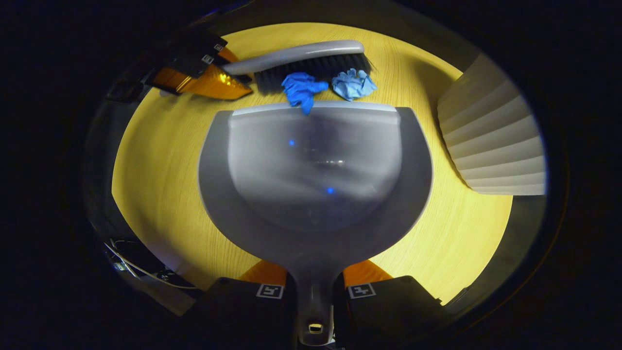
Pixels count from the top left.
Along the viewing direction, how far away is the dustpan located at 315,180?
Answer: 14.3 cm
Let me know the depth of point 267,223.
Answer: 13.8 cm
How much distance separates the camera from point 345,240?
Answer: 12.0 cm
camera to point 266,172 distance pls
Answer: 14.5 cm
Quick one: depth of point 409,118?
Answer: 13.2 cm
